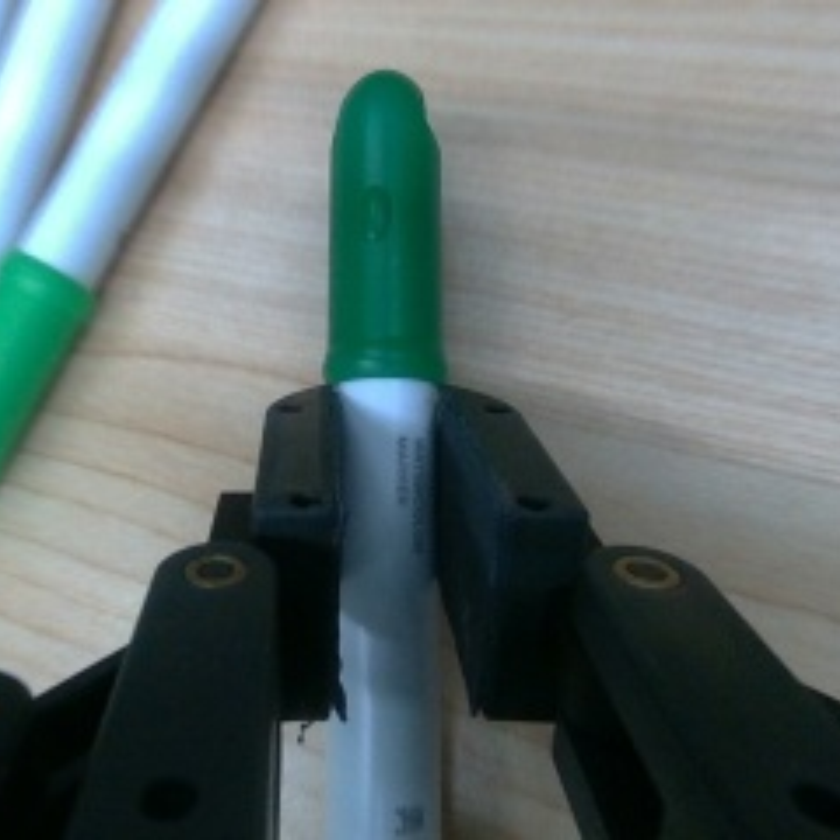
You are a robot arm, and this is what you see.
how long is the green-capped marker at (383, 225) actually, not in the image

4.1 centimeters

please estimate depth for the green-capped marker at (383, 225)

9.6 centimeters

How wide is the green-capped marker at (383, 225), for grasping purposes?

1.4 centimeters

